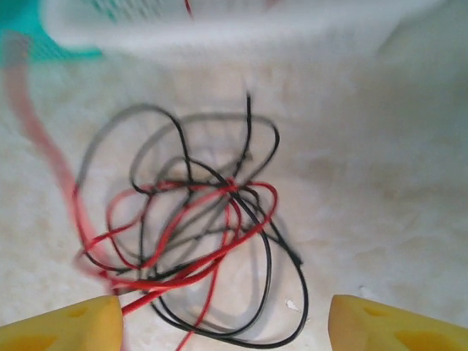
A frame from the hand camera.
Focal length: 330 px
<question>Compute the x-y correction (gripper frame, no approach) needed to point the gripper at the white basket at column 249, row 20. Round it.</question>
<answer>Right: 1 centimetre; up: 8 centimetres.</answer>
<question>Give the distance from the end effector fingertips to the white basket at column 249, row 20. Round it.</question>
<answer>~14 centimetres.</answer>
